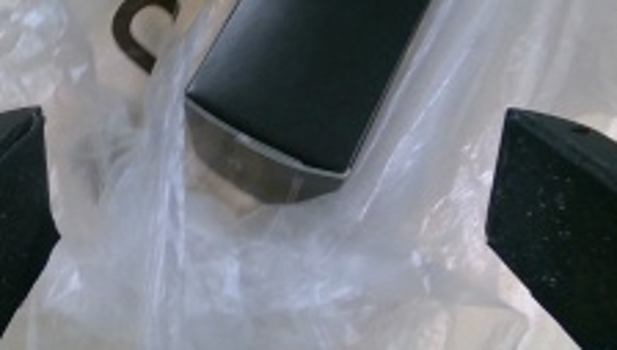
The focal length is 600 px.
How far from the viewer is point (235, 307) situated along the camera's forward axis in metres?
0.192

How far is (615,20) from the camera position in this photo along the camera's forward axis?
0.781 ft

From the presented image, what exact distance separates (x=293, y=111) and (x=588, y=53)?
0.132 m

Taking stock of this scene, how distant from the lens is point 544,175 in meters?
0.099

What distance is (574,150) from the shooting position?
94 millimetres

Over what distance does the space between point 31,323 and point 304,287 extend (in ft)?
0.289

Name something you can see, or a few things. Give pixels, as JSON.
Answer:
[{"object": "crumpled clear plastic bag", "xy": [252, 337]}]

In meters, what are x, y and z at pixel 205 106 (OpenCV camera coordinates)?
(-0.028, -0.019, 0.158)

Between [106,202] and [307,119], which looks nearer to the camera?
[307,119]

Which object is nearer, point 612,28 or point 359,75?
point 359,75

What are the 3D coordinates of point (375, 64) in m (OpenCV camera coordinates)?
(0.018, -0.030, 0.165)

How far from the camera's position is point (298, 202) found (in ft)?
0.670

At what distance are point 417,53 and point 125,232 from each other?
124 mm

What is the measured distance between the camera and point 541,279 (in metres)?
0.102

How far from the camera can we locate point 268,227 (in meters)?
0.200

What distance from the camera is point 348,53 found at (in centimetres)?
16.5

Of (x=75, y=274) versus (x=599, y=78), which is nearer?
(x=75, y=274)
